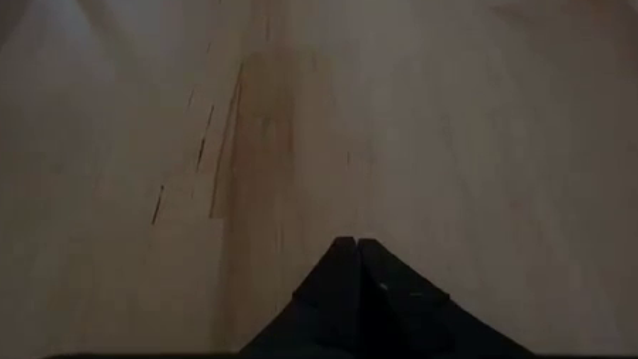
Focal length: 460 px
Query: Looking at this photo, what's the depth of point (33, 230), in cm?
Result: approximately 13.3 cm
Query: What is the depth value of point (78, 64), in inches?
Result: approximately 7.2 in
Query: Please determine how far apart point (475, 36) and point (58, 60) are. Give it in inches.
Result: approximately 6.4 in
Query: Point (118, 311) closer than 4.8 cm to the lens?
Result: no
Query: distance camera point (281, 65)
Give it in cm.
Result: approximately 16.5 cm
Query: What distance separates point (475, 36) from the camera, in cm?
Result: approximately 16.0 cm
